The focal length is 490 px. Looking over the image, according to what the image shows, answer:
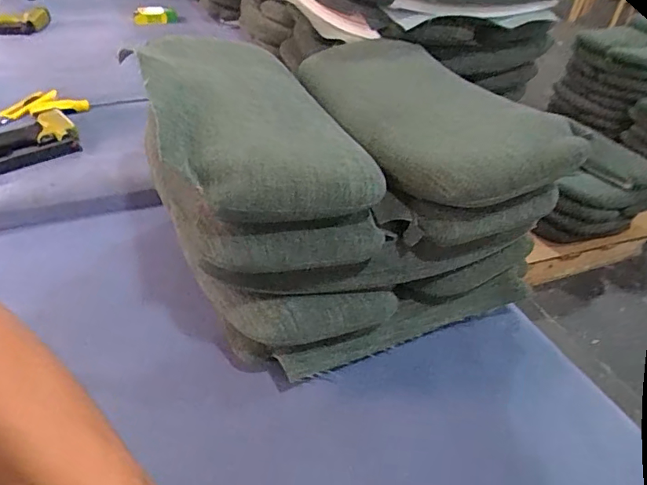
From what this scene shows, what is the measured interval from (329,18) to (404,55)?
0.289m

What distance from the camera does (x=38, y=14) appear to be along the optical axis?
1572 mm

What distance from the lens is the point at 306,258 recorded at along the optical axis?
475mm

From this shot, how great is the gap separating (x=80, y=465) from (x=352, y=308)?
33.0 cm

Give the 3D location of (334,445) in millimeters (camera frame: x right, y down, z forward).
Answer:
(12, 231, 556)

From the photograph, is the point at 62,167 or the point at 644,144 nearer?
the point at 62,167

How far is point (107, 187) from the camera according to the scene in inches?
34.36

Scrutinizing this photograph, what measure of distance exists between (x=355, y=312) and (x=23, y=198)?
0.632 m

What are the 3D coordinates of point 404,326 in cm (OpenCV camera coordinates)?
(10.6, 11.0, 64.1)

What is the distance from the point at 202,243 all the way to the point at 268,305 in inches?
4.50

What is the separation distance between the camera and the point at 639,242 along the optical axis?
6.315 feet

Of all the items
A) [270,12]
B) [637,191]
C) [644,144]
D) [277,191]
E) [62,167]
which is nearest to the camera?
[277,191]

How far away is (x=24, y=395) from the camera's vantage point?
10.49 inches

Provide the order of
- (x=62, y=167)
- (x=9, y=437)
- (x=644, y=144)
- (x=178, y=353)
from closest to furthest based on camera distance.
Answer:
(x=9, y=437), (x=178, y=353), (x=62, y=167), (x=644, y=144)

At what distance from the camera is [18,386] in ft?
0.872

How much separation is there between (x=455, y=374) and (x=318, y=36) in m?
0.715

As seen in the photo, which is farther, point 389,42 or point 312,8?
point 312,8

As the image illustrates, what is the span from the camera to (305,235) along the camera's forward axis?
471 mm

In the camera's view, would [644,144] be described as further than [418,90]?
Yes

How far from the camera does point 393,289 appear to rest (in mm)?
594

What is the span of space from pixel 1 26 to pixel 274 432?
163.4 centimetres

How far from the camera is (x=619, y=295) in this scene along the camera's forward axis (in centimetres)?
183.8

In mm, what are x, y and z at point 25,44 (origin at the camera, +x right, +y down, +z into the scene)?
(-908, -604, 1490)
